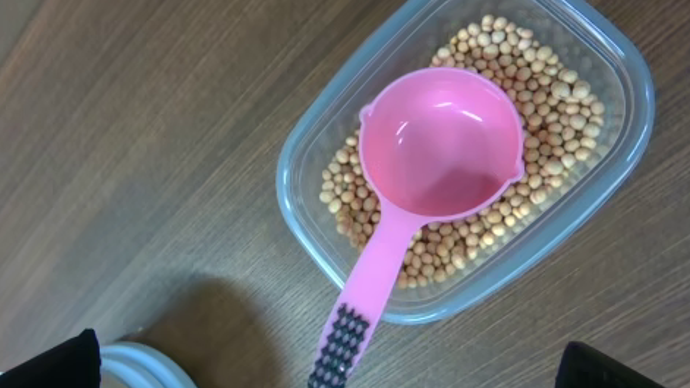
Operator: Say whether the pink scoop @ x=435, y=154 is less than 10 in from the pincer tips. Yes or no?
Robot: Yes.
